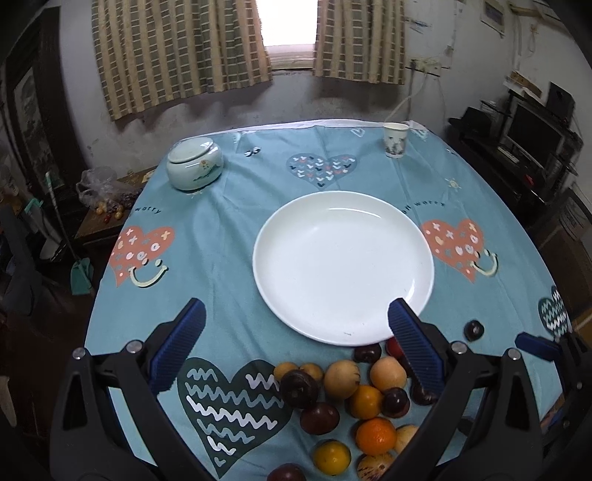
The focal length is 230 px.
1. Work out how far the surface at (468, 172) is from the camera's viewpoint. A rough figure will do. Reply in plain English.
Close to 47 centimetres.
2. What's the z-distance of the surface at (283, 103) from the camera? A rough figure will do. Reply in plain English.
Around 101 centimetres.
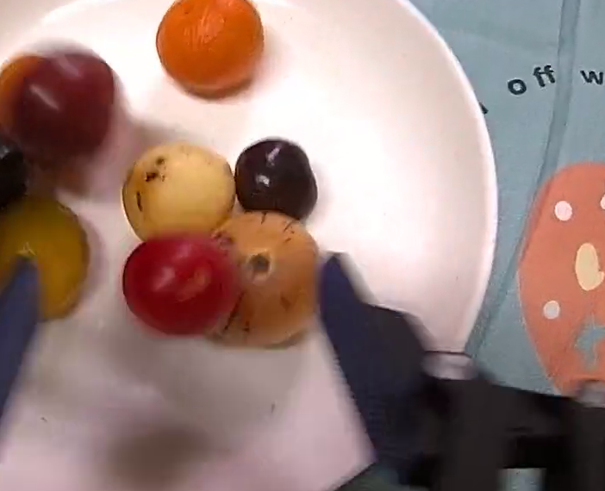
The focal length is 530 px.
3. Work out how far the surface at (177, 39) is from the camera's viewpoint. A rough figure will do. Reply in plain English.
Close to 19 centimetres.
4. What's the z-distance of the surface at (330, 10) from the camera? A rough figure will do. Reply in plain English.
Around 21 centimetres.
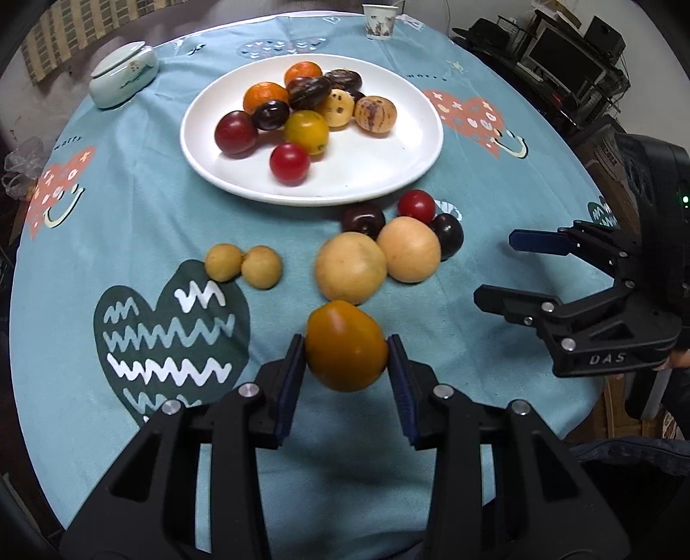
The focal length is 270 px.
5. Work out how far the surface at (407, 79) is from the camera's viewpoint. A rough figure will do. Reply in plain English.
Close to 31 centimetres.
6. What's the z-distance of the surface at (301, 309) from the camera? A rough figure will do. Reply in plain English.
Around 17 centimetres.
